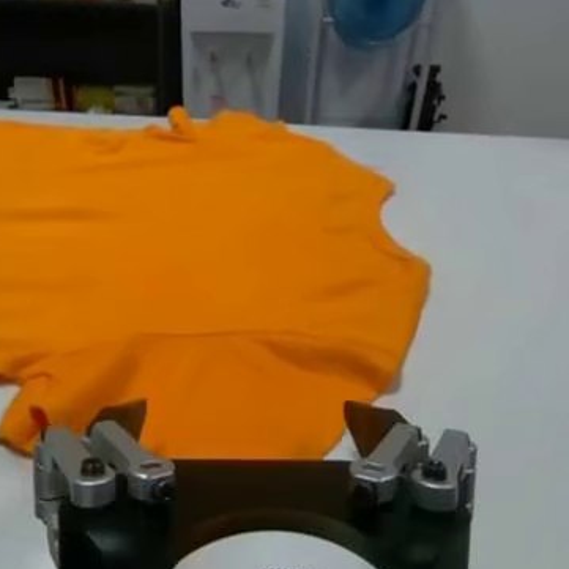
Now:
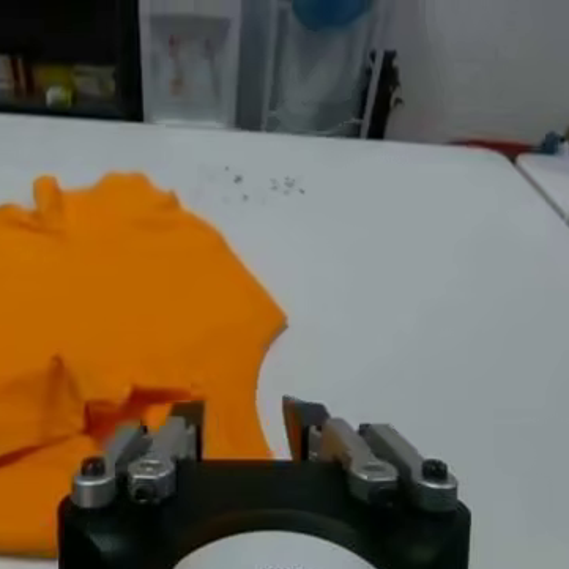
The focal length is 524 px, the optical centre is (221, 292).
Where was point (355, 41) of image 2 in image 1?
[397, 57]
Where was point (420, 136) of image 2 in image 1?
hidden
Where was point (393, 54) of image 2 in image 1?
[437, 69]
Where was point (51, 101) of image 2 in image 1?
hidden
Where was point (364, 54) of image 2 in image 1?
[406, 69]
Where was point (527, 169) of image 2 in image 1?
out of view
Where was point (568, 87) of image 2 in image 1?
out of view
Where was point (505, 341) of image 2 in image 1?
out of view
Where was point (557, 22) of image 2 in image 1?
out of view
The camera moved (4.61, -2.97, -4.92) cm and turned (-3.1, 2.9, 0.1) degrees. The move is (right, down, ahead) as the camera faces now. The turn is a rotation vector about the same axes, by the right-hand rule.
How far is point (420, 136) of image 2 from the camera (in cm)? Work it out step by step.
In image 1: hidden, so can't triangulate
Estimated depth ≈ 198.1 cm
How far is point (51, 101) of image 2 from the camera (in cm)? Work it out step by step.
In image 1: hidden, so can't triangulate
Estimated depth ≈ 173.4 cm
